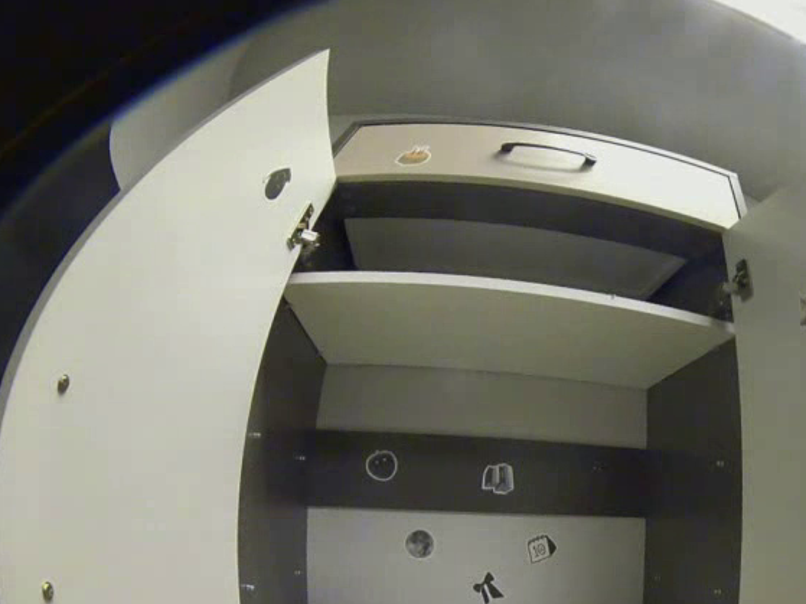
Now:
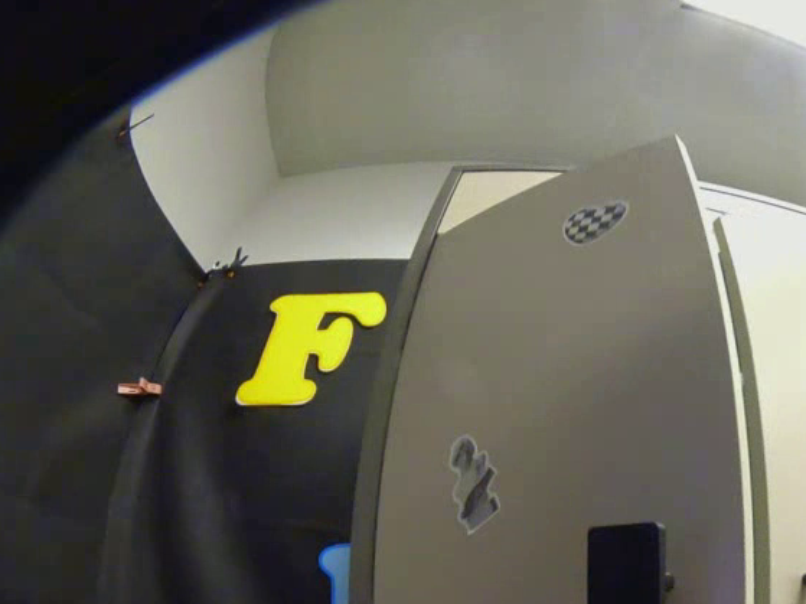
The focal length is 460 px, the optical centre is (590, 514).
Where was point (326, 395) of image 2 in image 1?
hidden
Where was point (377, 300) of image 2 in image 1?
hidden
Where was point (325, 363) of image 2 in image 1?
hidden
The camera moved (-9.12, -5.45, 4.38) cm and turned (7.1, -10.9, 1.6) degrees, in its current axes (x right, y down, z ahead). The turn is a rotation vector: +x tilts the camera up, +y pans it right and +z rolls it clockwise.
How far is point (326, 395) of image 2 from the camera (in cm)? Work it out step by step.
In image 1: hidden, so can't triangulate
Depth by eye ~ 80.9 cm
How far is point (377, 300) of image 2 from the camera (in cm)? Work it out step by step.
In image 1: hidden, so can't triangulate
Depth by eye ~ 88.6 cm
